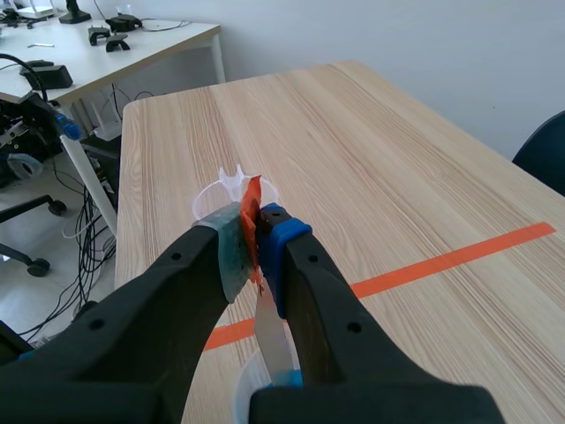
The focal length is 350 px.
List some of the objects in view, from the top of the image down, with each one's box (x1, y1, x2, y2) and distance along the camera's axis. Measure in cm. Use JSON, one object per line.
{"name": "black electronic device", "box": [106, 14, 142, 33], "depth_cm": 127.8}
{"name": "white desk", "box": [0, 19, 225, 234], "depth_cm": 102.3}
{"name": "black electronic device", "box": [88, 26, 110, 46], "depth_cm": 120.4}
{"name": "black electronic device", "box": [106, 34, 131, 52], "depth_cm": 113.0}
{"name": "black electronic device", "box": [19, 59, 55, 75], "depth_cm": 92.5}
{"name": "black electronic device", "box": [21, 65, 73, 90], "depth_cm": 89.2}
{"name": "dark chair", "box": [512, 111, 565, 196], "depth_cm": 56.2}
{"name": "clear plastic cup", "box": [192, 164, 278, 220], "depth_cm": 41.6}
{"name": "dark chair", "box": [0, 195, 67, 276], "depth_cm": 140.0}
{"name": "black electronic device", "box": [0, 205, 504, 424], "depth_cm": 6.5}
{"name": "orange tape strip", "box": [205, 223, 555, 350], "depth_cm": 35.8}
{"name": "black office chair base", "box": [27, 258, 50, 277], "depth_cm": 139.9}

